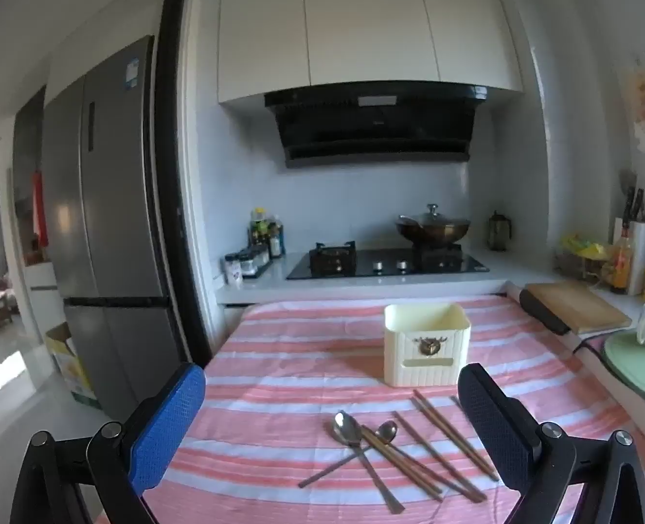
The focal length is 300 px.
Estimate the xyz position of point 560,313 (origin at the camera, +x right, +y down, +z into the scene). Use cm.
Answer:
(59.8, 11.9, 57.4)

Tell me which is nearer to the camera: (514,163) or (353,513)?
(353,513)

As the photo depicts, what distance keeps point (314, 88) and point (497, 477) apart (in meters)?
1.249

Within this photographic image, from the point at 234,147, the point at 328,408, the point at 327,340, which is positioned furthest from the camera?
the point at 234,147

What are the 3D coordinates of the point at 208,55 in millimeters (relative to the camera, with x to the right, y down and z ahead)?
(-457, -832, 933)

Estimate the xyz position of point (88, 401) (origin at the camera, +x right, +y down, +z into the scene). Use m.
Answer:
(-1.546, 0.874, 1.359)

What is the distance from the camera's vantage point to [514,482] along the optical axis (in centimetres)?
5.5

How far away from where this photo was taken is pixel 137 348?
1.086 metres

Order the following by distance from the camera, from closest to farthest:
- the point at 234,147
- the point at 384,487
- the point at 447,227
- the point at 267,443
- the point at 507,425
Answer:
the point at 507,425, the point at 384,487, the point at 267,443, the point at 447,227, the point at 234,147

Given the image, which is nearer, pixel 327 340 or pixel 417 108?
pixel 327 340

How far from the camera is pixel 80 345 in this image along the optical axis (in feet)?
3.881

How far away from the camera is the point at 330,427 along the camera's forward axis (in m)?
0.443

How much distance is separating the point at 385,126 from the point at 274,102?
0.496 m

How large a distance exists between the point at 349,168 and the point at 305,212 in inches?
12.35

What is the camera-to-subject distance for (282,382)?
1.897 ft

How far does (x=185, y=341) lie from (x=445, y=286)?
3.137 ft

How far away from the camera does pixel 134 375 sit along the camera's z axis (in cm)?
113.3

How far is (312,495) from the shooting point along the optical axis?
311mm

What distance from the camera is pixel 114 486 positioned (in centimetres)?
4.3

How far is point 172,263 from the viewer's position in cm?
95.5

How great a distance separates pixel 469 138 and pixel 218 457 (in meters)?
1.467

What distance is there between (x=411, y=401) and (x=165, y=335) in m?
0.958

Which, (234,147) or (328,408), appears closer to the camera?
(328,408)
